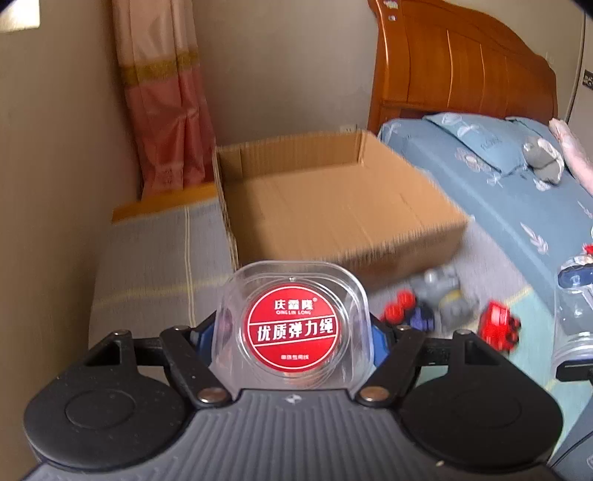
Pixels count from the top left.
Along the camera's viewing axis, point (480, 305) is 0.278 m out.
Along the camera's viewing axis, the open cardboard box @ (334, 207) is 0.375 m out.
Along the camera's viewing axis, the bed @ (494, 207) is 0.611 m out.
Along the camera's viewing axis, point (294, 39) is 0.855 m out.
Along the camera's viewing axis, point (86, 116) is 0.392 m out.
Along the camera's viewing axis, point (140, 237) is 0.349 m out.
